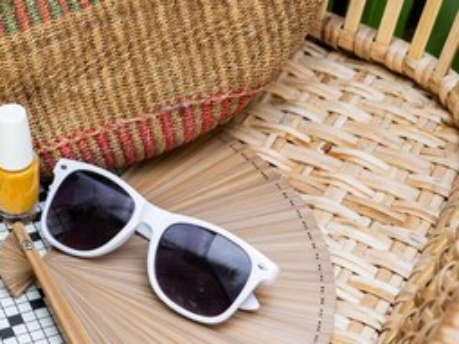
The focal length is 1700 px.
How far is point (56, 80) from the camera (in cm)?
99.5
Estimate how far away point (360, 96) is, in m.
1.092
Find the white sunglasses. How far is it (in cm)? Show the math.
Location: (175, 242)
Endpoints: (49, 190), (258, 303)
Size in the image = √((258 - 49)² + (303 - 190)²) = 238 px
Physical size ≈ 13.6 cm
Depth = focal length · physical size / size in the image = 1700 · 13.6 / 238 = 97.1 cm
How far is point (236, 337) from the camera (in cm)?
95.0
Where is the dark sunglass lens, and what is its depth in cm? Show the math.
Location: (200, 269)
Endpoints: (161, 238), (238, 296)
Size in the image = √((238 - 161)² + (296 - 238)²) = 96 px
Physical size ≈ 5.4 cm
Depth = focal length · physical size / size in the image = 1700 · 5.4 / 96 = 95.6 cm
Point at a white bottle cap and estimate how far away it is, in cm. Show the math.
Location: (13, 139)
Endpoints: (9, 105), (15, 172)
Size in the image = √((15 - 9)² + (172 - 105)²) = 67 px
Physical size ≈ 3.7 cm
Depth = focal length · physical size / size in the image = 1700 · 3.7 / 67 = 93.9 cm
